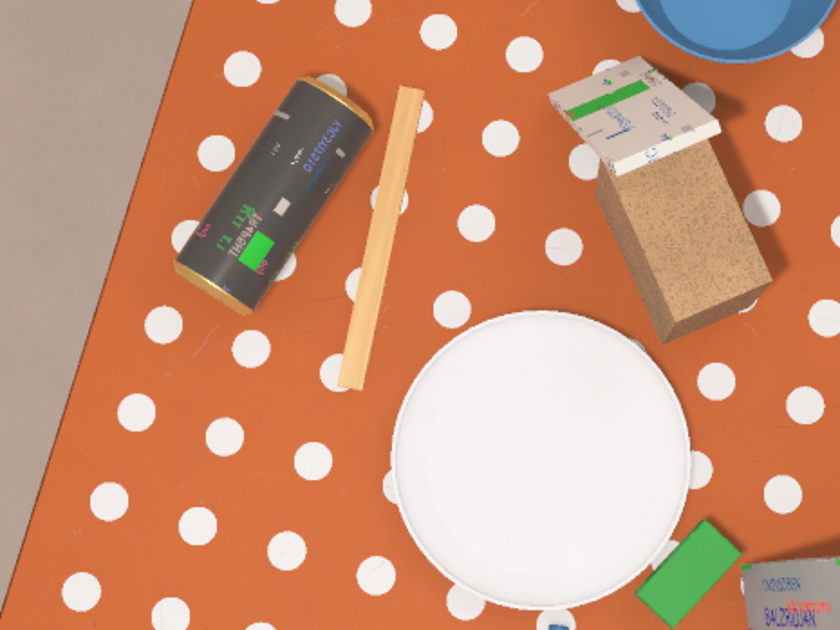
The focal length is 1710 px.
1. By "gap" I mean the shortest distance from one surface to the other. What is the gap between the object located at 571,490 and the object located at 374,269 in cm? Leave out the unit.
2.7
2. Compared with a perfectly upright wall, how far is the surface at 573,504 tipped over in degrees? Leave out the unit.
90
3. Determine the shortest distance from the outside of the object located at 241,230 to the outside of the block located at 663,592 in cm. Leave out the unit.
26.8
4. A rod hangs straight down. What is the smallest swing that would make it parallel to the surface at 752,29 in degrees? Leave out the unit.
90
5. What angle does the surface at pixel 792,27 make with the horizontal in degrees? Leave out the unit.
65
